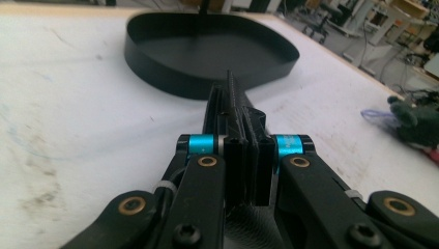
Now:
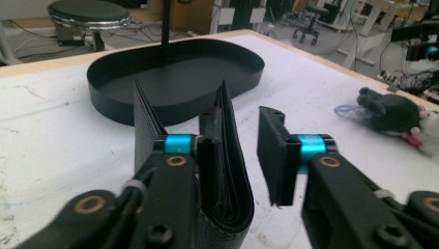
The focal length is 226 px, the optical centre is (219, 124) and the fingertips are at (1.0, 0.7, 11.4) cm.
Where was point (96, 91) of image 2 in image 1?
[136, 50]
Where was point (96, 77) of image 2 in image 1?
[134, 34]
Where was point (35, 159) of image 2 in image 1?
[72, 112]
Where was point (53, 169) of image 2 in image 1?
[91, 127]
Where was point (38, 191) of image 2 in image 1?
[78, 148]
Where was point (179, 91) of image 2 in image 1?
[214, 66]
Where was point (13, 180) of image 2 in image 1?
[51, 131]
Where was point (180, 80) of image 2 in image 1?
[214, 55]
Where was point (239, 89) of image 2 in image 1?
[272, 76]
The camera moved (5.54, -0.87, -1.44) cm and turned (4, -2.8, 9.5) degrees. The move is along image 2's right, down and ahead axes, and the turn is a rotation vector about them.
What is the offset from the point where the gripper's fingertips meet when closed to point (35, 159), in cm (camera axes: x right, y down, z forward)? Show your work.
Match in image 1: (72, 112)
Lens distortion: small
Corrected for the turn = (72, 112) rotated by (-4, 2.8, -9.5) degrees = (88, 151)
Parallax in x = 88 - 35 = 53 px
Pixels from centre = 88 - 219 = -131 px
Depth = (focal length * move right - pixels from centre * move ahead) / parallax = (226 * 5.54 - (-131) * (-1.44)) / 53 = (1252.04 - 188.64) / 53 = 1063.4 / 53 = 20.1 cm
Right of the camera ~ -16.6 cm
Down from the camera ~ 3.1 cm
Offset = (right, down, depth) - fingertips = (-16.6, 3.1, 20.1) - (1.0, 0.7, 11.4) = (-17.6, 2.4, 8.7) cm
If I closed now, would that point be between the fingertips? no
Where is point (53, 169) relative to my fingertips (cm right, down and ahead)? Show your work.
Match in image 1: (91, 127)
Lens distortion: small
Corrected for the turn = (91, 127) rotated by (-4, 2.8, -9.5) degrees = (108, 162)
Parallax in x = 108 - 53 = 55 px
Pixels from centre = 108 - 219 = -111 px
Depth = (focal length * move right - pixels from centre * move ahead) / parallax = (226 * 5.54 - (-111) * (-1.44)) / 55 = (1252.04 - 159.84) / 55 = 1092.2 / 55 = 19.9 cm
Right of the camera ~ -14.9 cm
Down from the camera ~ 4.0 cm
Offset = (right, down, depth) - fingertips = (-14.9, 4.0, 19.9) - (1.0, 0.7, 11.4) = (-15.9, 3.3, 8.5) cm
If I closed now, would that point be between the fingertips? no
